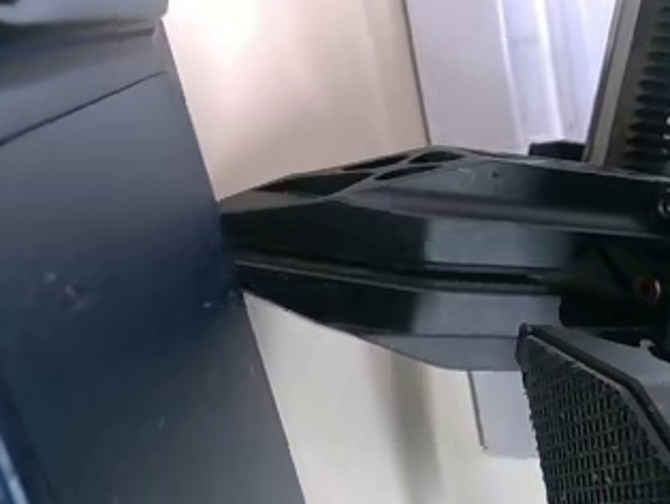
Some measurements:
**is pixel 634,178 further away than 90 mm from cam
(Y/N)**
Y

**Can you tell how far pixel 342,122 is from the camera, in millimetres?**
Somewhere near 196 mm.

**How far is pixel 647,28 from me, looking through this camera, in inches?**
5.8 in or so.

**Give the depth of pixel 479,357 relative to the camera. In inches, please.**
I'd estimate 5.0 in.

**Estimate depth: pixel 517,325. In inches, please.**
Roughly 5.0 in.

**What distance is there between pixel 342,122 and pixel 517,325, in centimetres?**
Straight line: 8.5 cm.

